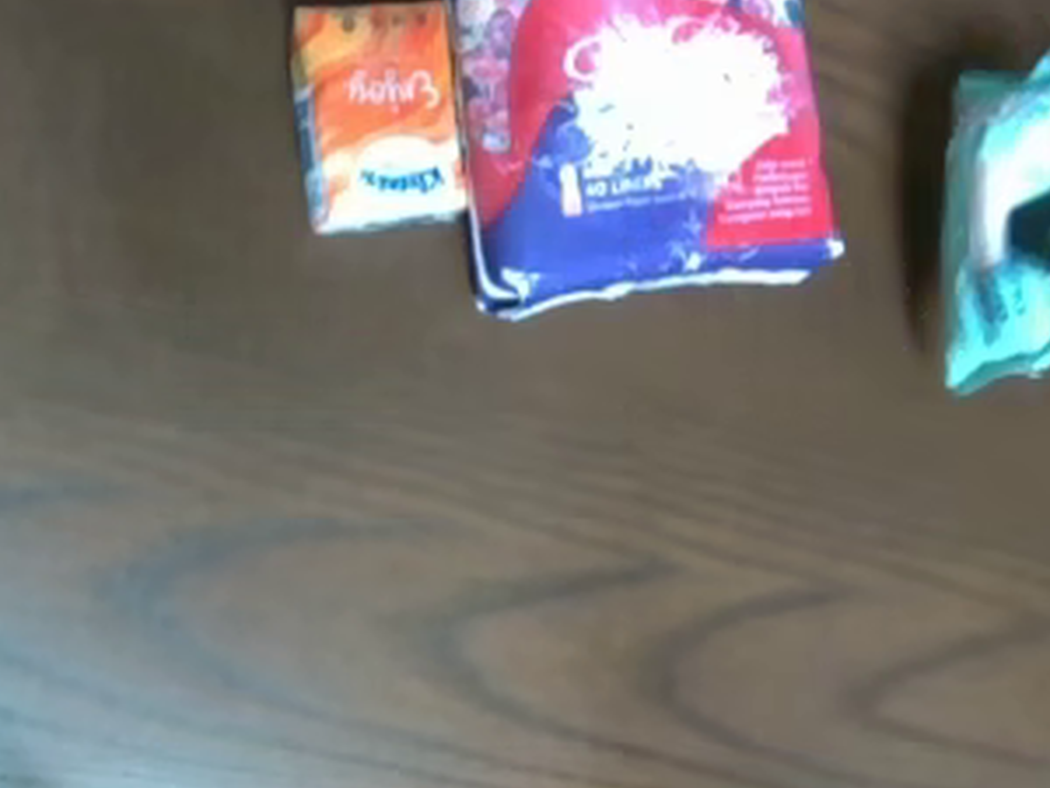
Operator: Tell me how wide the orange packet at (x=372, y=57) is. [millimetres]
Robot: Just about 53 mm.
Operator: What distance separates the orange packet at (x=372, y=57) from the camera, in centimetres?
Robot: Maybe 38.9 cm.
